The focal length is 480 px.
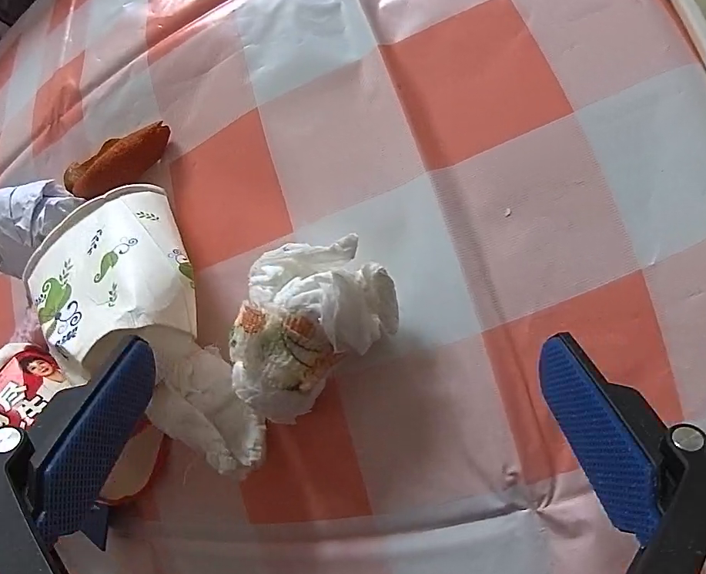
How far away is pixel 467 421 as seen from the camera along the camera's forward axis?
15.1cm

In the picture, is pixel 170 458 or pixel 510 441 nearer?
pixel 510 441

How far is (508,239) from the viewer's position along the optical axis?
0.148 metres

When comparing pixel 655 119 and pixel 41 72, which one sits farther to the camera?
pixel 41 72

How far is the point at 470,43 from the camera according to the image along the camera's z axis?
0.153 m

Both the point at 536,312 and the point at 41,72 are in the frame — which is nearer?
the point at 536,312

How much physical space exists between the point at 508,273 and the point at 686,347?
0.066 metres

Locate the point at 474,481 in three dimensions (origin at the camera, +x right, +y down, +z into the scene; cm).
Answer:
(4.1, 6.7, 14.9)

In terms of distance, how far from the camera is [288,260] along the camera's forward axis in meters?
0.146

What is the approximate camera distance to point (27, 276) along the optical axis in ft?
0.582

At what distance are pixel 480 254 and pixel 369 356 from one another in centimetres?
5.2

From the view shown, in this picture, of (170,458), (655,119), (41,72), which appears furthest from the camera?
(41,72)

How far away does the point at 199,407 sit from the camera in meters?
0.162

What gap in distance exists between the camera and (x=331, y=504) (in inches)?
6.66

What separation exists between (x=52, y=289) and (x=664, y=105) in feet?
0.775

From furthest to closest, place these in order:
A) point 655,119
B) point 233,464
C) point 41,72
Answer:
point 41,72 > point 233,464 > point 655,119

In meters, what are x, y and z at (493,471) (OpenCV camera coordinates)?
(0.046, 0.063, 0.147)

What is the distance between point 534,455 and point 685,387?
2.13 inches

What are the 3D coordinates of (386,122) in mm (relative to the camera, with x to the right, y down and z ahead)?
(12, -59, 165)

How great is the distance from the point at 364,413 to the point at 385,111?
10.9 cm

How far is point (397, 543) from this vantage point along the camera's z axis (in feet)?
0.520

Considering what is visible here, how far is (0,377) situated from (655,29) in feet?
0.991

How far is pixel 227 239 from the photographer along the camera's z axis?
0.628 feet
